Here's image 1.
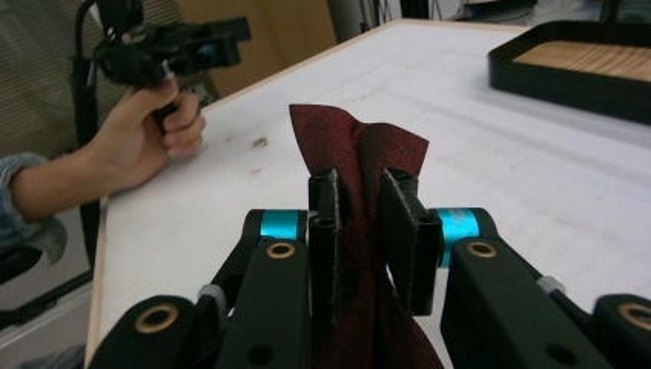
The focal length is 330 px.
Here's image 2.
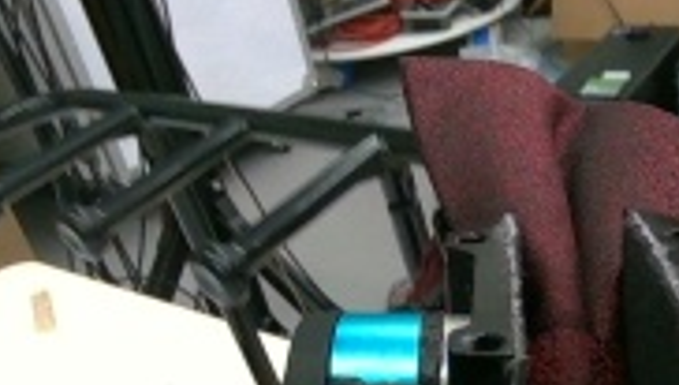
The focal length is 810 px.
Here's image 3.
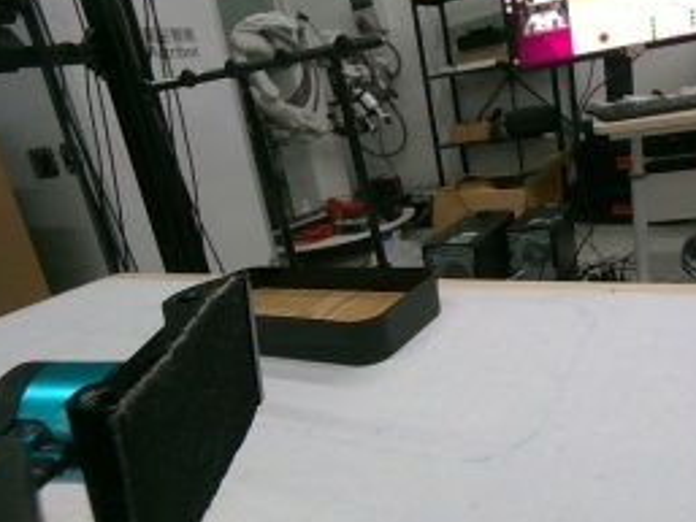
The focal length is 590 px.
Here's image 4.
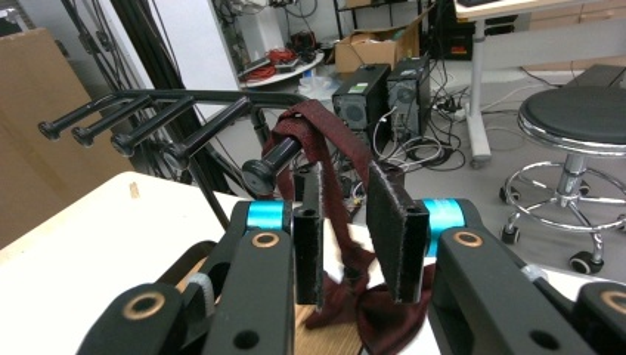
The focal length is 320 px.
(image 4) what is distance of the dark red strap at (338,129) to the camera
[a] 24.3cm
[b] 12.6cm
b
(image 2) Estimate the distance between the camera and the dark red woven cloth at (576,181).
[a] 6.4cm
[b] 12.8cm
b
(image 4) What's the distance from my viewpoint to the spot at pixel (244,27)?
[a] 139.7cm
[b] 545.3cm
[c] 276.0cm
c
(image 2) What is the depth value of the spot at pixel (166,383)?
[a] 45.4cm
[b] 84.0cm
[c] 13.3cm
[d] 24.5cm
a
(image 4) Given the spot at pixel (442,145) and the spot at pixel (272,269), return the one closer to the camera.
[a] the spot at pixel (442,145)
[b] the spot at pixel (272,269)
b
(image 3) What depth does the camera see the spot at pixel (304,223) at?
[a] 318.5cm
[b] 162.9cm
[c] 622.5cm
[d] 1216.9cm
a
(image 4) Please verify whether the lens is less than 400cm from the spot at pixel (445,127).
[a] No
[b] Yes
b
